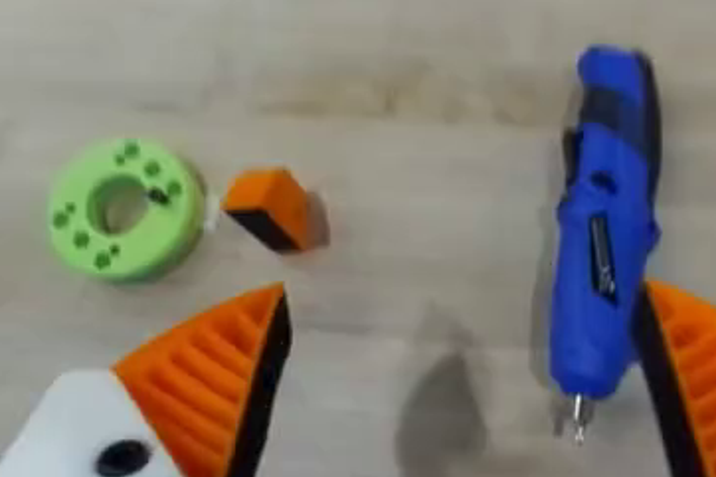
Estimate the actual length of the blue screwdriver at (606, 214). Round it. 20 cm
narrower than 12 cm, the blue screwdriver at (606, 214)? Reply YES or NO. YES
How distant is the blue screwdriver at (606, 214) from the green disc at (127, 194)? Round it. 29 cm
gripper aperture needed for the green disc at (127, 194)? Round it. 9 cm
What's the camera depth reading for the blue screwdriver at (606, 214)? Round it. 38 cm
